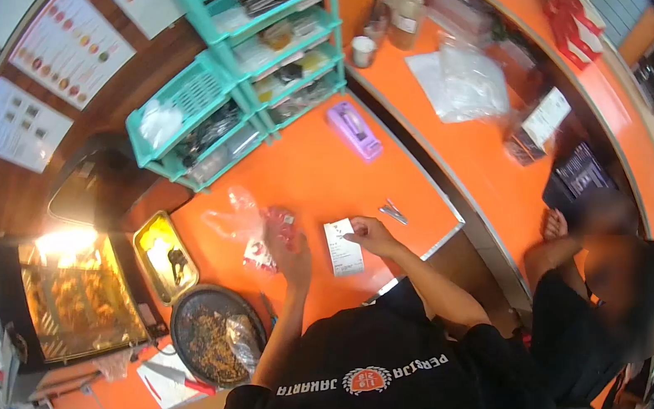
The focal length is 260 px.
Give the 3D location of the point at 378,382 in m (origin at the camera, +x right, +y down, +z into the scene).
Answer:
(0.065, 0.215, 0.252)

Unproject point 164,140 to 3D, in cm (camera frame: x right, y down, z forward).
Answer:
(-41.3, -16.5, 54.6)

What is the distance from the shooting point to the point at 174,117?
550mm

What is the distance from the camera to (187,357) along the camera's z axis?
25.33 inches

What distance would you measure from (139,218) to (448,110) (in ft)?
3.85

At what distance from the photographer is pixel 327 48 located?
717 millimetres

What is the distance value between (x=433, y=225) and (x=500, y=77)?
0.59 metres

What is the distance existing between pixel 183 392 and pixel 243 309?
1.567ft

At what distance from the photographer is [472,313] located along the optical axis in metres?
0.41

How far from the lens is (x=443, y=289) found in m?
0.46

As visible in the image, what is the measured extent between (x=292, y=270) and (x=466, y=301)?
1.220 ft

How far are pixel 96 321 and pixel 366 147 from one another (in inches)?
37.63

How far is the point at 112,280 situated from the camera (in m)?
0.61

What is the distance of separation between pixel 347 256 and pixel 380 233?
107mm

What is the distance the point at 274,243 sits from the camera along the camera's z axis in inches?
21.28

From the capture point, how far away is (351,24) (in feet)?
2.32

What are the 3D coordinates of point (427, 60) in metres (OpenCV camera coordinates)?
(0.347, -0.490, 0.727)

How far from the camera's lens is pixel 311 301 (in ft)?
2.18
